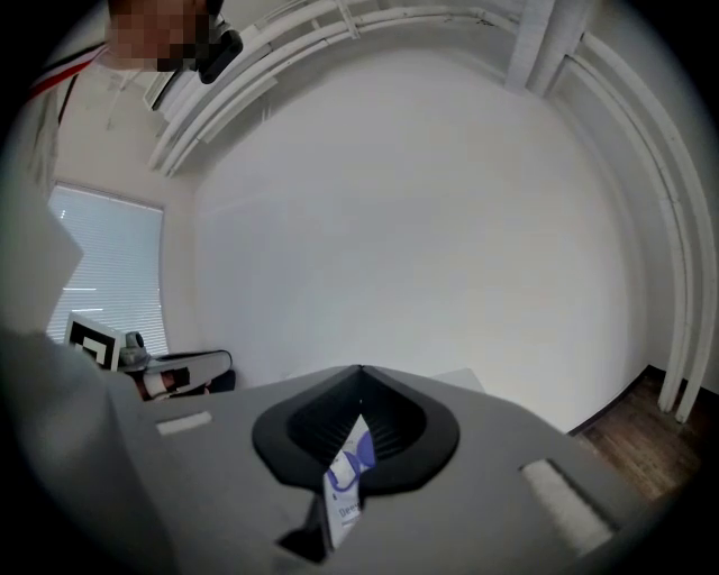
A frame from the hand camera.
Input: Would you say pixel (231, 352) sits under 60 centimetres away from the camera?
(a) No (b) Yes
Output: (a) No
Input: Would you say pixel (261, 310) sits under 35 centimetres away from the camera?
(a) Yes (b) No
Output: (b) No
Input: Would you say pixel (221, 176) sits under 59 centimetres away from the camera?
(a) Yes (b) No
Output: (b) No
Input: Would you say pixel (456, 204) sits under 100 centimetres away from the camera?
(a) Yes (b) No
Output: (a) Yes
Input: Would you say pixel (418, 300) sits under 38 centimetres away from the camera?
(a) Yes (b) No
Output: (b) No
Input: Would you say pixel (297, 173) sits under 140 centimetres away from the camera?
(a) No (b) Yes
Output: (b) Yes
